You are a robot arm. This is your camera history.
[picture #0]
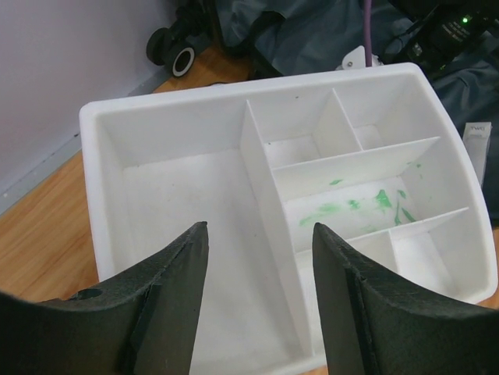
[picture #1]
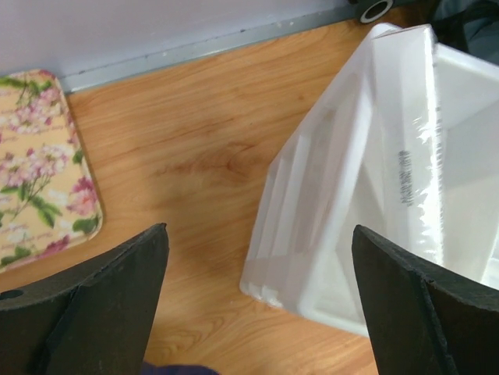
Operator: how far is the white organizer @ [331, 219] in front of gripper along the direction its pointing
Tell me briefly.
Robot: Roughly 1.6 cm ahead of the tips.
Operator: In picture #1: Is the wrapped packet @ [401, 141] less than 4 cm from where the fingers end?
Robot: Nope.
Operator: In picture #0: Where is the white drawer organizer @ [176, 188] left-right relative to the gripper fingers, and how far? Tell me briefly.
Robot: Close to 6.0 cm left.
